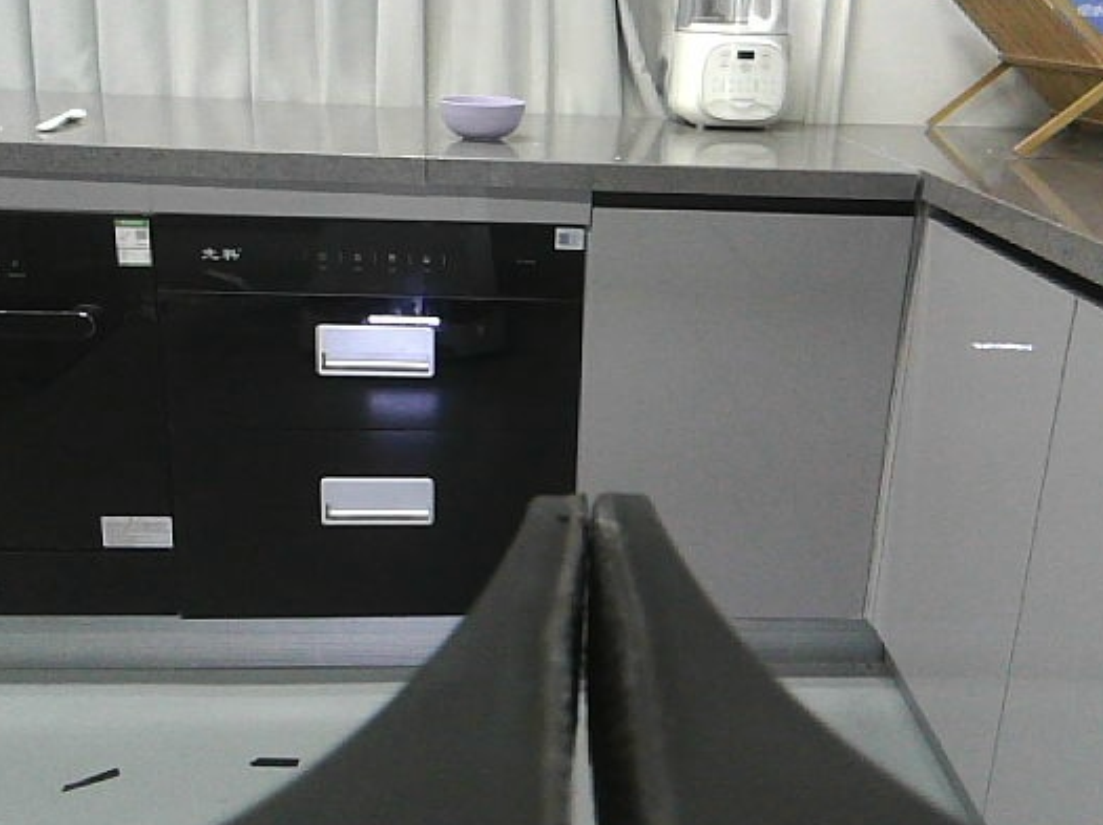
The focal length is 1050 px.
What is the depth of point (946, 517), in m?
1.34
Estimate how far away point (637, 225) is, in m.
1.45
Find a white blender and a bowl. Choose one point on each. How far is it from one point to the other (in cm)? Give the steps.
White blender: at (727, 51), depth ≈ 180.2 cm
Bowl: at (480, 118), depth ≈ 152.9 cm
Gap across the image ≈ 42.9 cm
Depth gap = 180.2 − 152.9 = 27.3 cm
Distance = √(gap across the image² + depth gap²) = √(42.9² + 27.3²) = 50.8 cm
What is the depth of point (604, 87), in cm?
201.3
